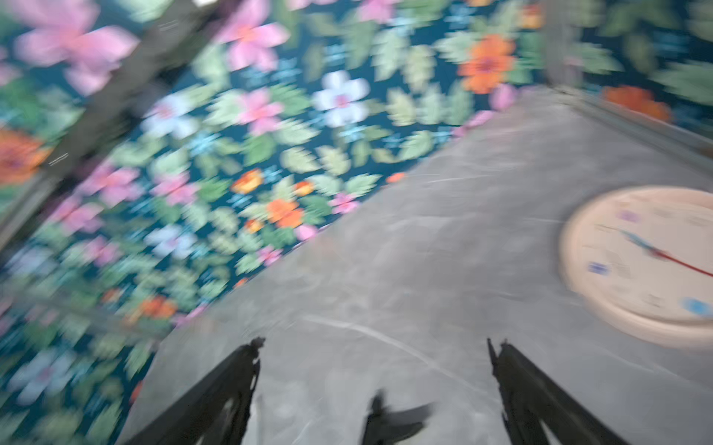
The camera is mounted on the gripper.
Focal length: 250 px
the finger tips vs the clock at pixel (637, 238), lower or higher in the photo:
Lower.
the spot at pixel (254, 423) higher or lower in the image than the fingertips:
Lower.
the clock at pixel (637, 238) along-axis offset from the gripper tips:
5.0 inches.
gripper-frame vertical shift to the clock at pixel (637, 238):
Down by 1.0 inches.
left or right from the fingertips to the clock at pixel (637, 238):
Right.
